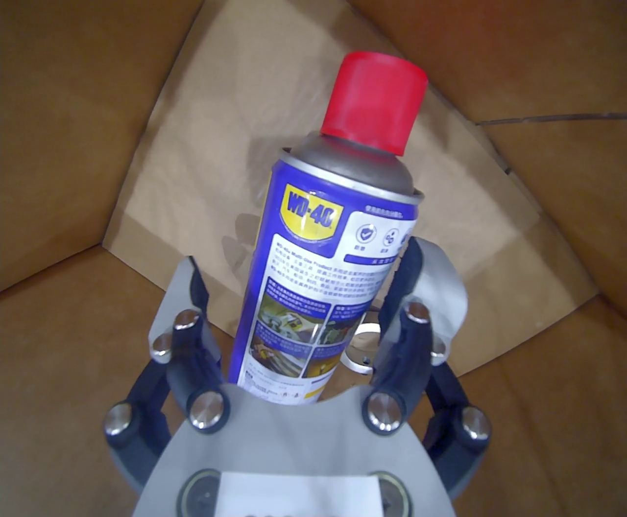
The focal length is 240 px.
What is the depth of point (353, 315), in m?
0.100
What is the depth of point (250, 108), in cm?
12.3
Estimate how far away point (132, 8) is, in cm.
8.0
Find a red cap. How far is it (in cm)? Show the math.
Pixel: (375, 103)
Edge pixels: (362, 144), (389, 56)
Apparent size = sqrt((389 - 362)**2 + (144 - 56)**2) = 92 px
Real size ~ 2.8 cm
Depth = focal length * real size / apparent size = 240 * 2.8 / 92 = 7.3 cm
